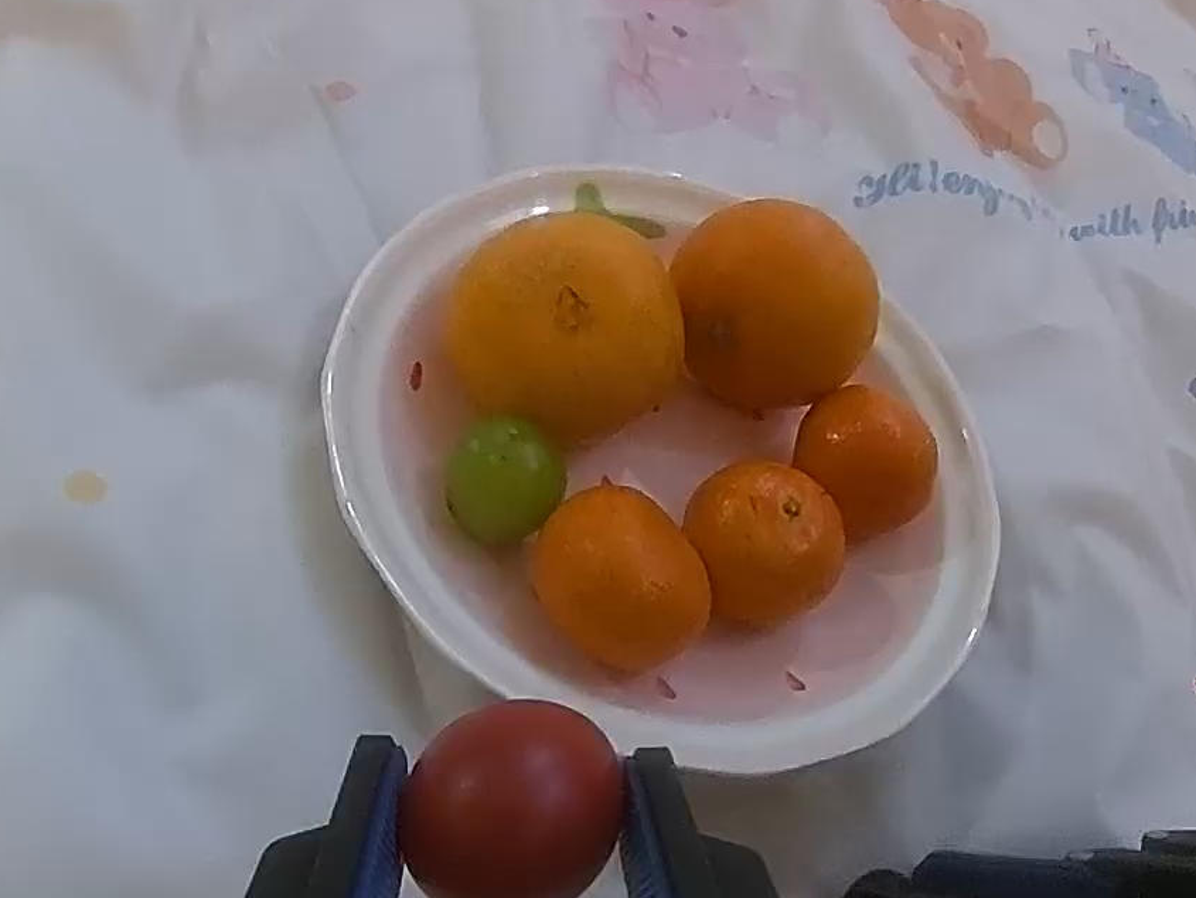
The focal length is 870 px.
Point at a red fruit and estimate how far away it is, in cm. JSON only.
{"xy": [515, 793], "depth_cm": 10.6}
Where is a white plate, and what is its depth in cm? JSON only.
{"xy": [806, 691], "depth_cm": 21.4}
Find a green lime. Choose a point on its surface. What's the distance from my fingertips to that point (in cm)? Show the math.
Where the fingertips would meet: pixel (506, 777), depth: about 13.1 cm
Green lime: pixel (507, 480), depth: about 21.1 cm
Ahead = object depth - fingertip depth = 21.1 - 13.1 = 8.0 cm
Right of the fingertips: about 0.0 cm
Down from the fingertips: about -5.1 cm
Straight-line distance = sqrt(ahead^2 + right^2 + down^2) = sqrt(8.0^2 + 0.0^2 + (-5.1)^2) = 9.5 cm
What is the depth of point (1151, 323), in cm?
30.4
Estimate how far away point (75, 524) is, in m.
0.194
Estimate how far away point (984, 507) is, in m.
0.236
